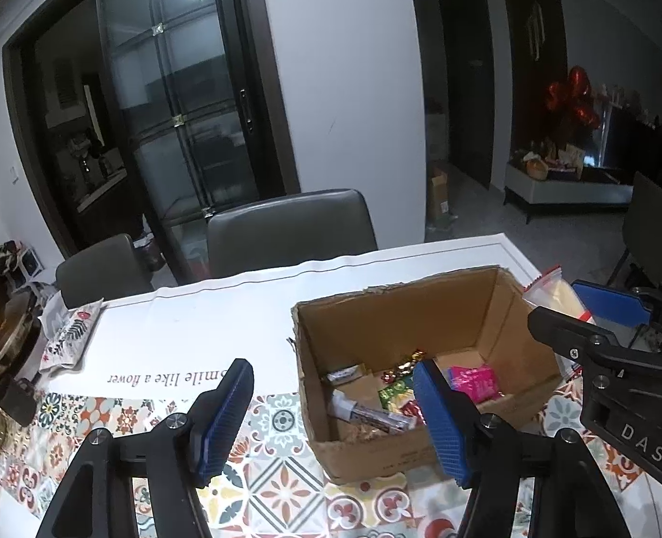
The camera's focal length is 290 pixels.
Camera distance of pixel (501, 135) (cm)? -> 204.3 centimetres
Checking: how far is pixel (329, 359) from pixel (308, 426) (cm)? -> 15.6 centimetres
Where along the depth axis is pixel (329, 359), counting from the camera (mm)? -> 336 millimetres
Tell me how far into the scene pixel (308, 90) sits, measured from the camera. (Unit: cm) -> 103.7 centimetres
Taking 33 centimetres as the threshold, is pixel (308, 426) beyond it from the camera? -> no
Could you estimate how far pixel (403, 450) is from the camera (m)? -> 0.193 metres
